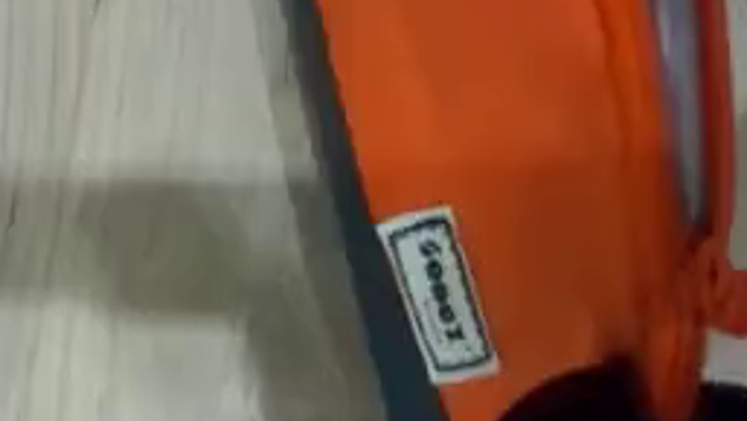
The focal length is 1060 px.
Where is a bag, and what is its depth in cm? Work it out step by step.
Position in the image: (501, 126)
Opposite edges: (356, 164), (728, 47)
Size in pixels = √((728 − 356)² + (164 − 47)²) = 390 px
Actual size ≈ 7.3 cm
Depth = focal length × actual size ÷ size in pixels = 1060 × 7.3 ÷ 390 = 19.8 cm
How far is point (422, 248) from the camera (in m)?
0.207
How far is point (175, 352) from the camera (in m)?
0.264
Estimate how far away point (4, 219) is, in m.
0.258
